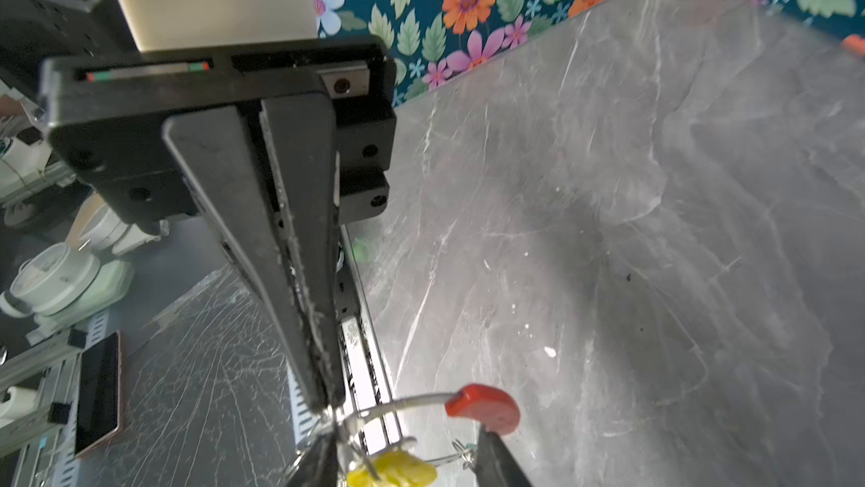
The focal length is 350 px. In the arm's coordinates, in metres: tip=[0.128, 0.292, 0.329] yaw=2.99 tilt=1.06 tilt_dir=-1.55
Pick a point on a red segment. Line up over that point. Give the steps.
Red segment: pixel (484, 407)
Spot straight below the gripper: (496, 475)
Offset right in the image ≈ 0.020 m (measured in the arm's xy plane; from this camera angle, the point appears left of the landing spot)
Offset up in the image ≈ 0.013 m
Image right, in the arm's axes = (cos(yaw), sin(yaw)) = (cos(2.99), sin(2.99)) = (-0.989, 0.151)
Image up, in the arm's axes = (-sin(yaw), cos(yaw)) = (-0.151, -0.989)
Move = offset right * image right + offset up * image up = 0.020 * (-0.989, 0.151) + 0.013 * (-0.151, -0.989) = (-0.022, -0.010) m
New position = tip + move = (0.128, 0.292) + (-0.022, -0.010) = (0.106, 0.282) m
Length of the move = sqrt((-0.022)^2 + (-0.010)^2) = 0.024 m
Lined up before the move (within 0.02 m)? 0.024 >= 0.02, so no
